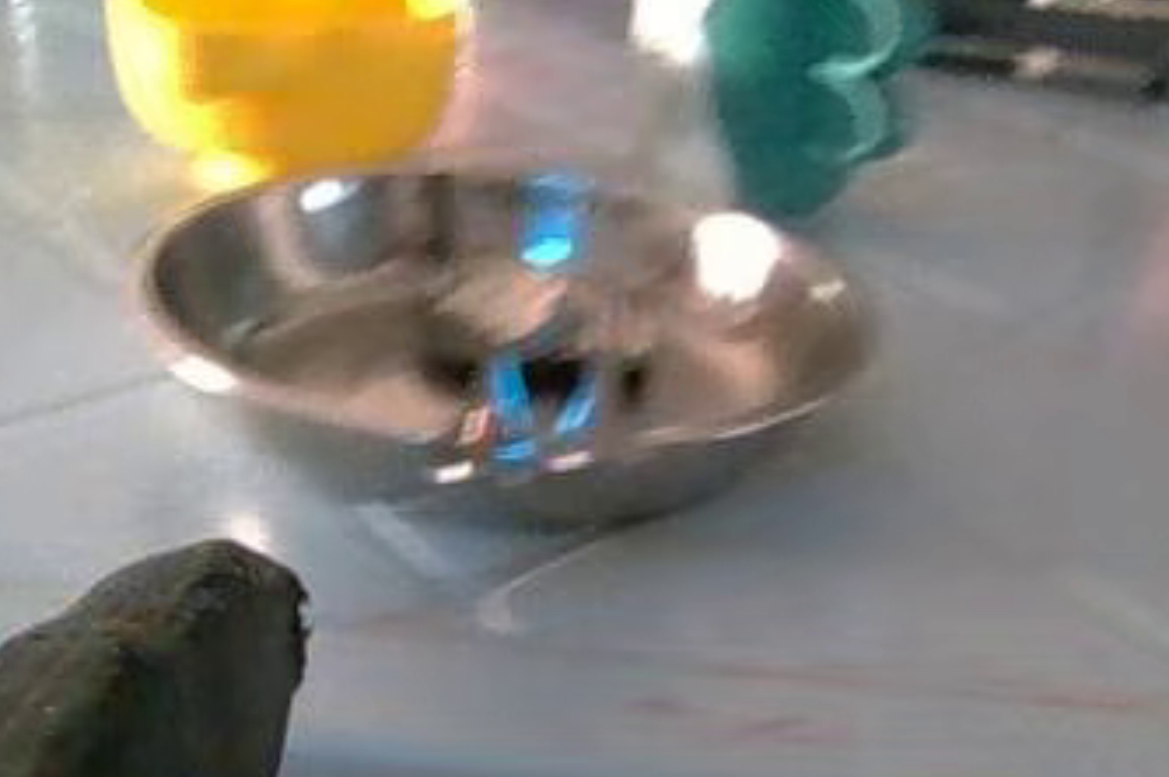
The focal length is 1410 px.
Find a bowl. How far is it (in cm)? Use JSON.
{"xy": [285, 68], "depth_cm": 39.1}
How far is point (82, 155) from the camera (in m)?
0.468
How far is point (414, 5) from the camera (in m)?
0.478
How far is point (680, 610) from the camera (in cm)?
26.2
